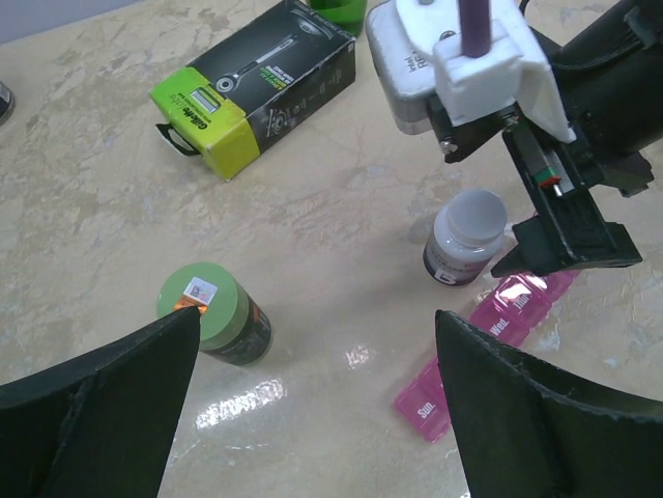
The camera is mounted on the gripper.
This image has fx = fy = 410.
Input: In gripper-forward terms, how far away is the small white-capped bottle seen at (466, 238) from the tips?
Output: 10.4 cm.
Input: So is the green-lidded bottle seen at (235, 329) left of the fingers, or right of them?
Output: Left.
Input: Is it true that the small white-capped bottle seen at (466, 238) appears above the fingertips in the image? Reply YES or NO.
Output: YES.
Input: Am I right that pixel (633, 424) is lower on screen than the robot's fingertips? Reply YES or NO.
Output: YES.
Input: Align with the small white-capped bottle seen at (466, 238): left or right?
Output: Right.
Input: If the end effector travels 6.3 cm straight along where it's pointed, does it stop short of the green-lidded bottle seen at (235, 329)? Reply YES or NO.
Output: NO.
